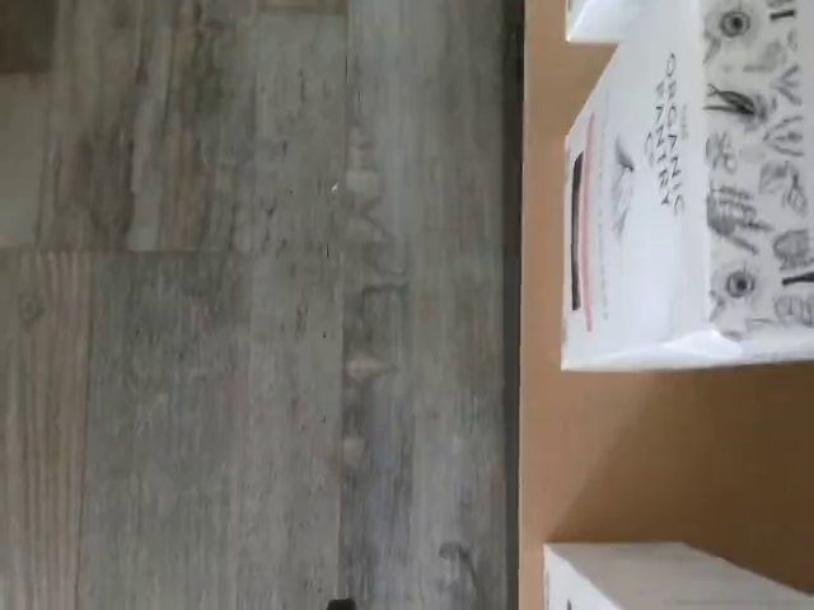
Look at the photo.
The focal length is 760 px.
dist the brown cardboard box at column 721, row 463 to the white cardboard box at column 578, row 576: 121 millimeters
